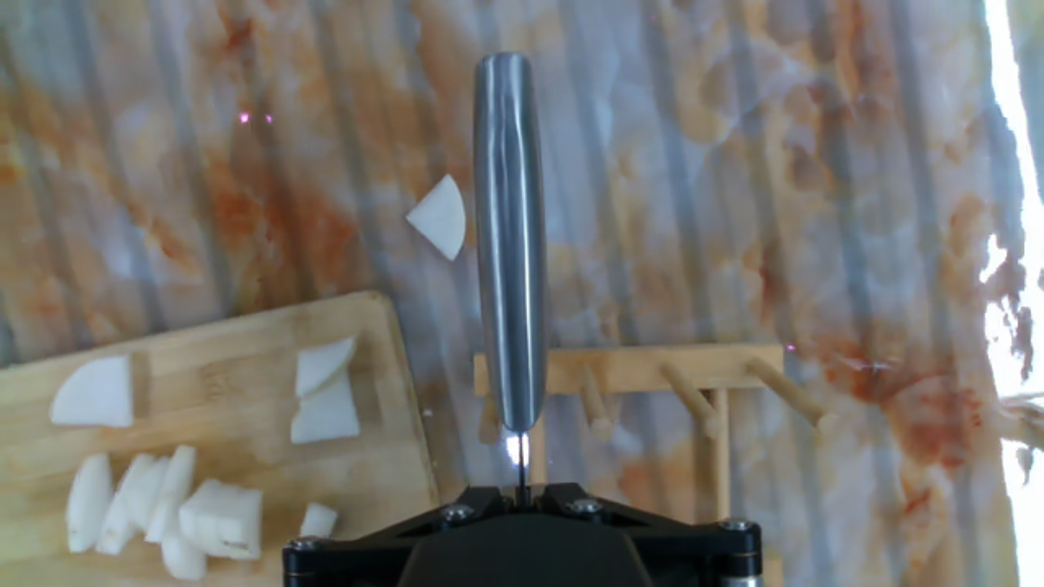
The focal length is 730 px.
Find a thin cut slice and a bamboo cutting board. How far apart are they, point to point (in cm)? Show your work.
Thin cut slice: pixel (328, 418), depth ≈ 36.9 cm
Bamboo cutting board: pixel (216, 401), depth ≈ 37.4 cm
Difference in the image plane ≈ 5.8 cm
Depth difference = 37.4 - 36.9 = 0.5 cm
Total distance = √(difference in the image plane² + depth difference²) = √(5.8² + 0.5²) = 5.8 cm
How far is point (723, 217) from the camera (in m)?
0.38
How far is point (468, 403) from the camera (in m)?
0.39
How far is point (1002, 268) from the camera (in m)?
0.38
